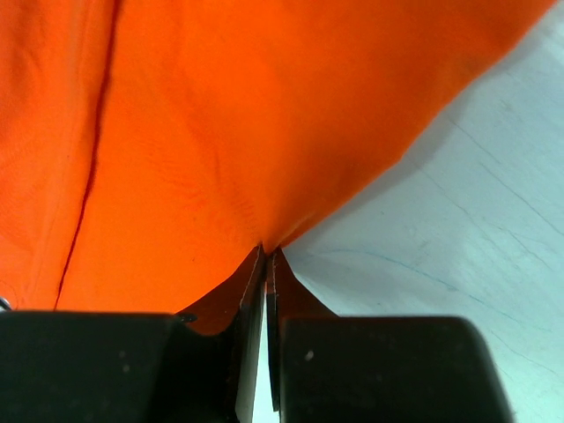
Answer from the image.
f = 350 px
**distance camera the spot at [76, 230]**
It's about 20.2 centimetres away.

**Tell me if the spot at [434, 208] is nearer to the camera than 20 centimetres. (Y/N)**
Y

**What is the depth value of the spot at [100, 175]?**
It's roughly 17.3 centimetres from the lens.

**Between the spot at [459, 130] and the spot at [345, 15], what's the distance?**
Straight line: 4.6 centimetres.

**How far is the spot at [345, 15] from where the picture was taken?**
Its depth is about 9.6 centimetres.

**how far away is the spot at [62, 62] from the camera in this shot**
Roughly 15.0 centimetres.

